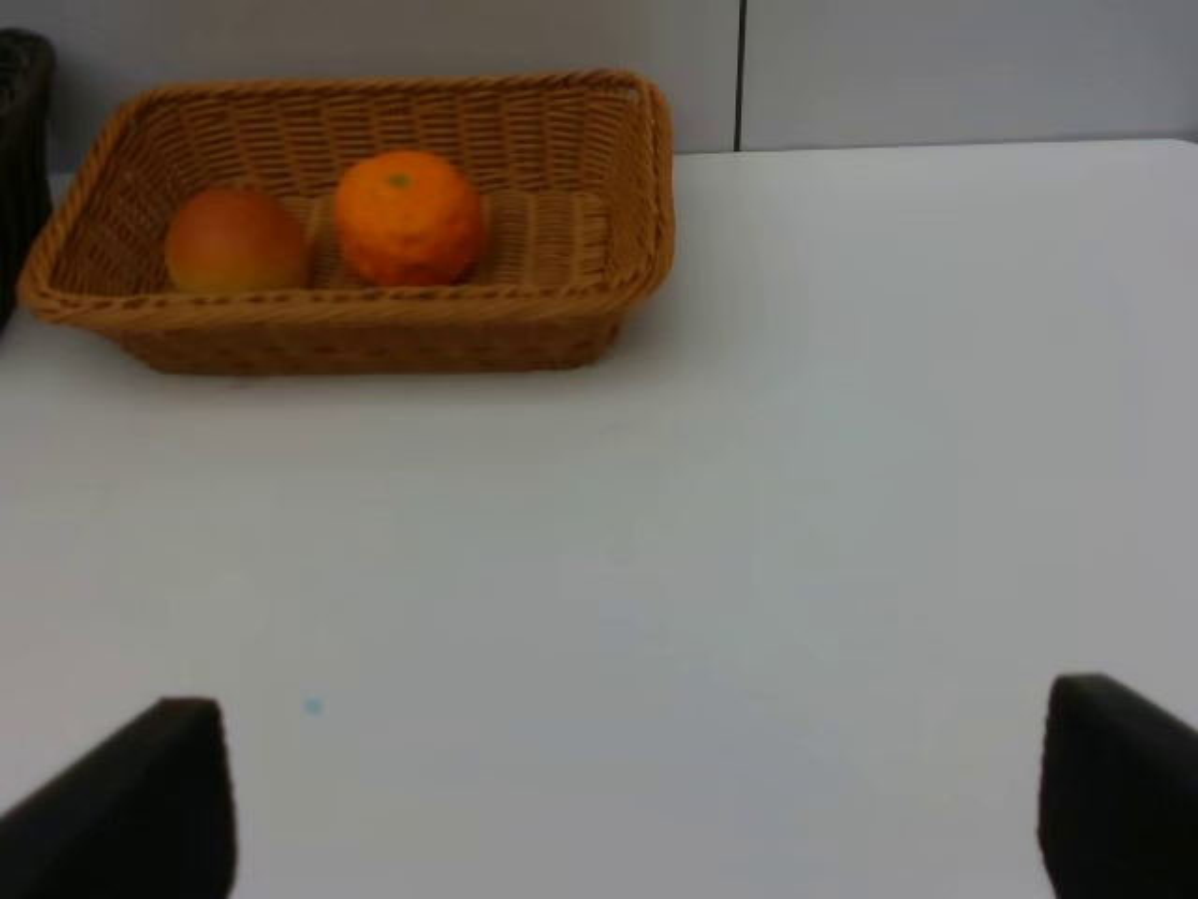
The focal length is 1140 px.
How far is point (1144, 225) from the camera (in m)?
0.62
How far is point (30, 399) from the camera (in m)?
0.56
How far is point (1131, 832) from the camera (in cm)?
10.1
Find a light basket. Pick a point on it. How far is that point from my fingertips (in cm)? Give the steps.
Where the fingertips would meet: pixel (627, 736), depth: about 12.0 cm
Light basket: pixel (375, 341), depth: about 53.4 cm
Forward = object depth - fingertip depth = 53.4 - 12.0 = 41.4 cm
Right of the fingertips: about -10.9 cm
Down from the fingertips: about -8.2 cm
Straight-line distance = sqrt(forward^2 + right^2 + down^2) = sqrt(41.4^2 + (-10.9)^2 + (-8.2)^2) = 43.6 cm
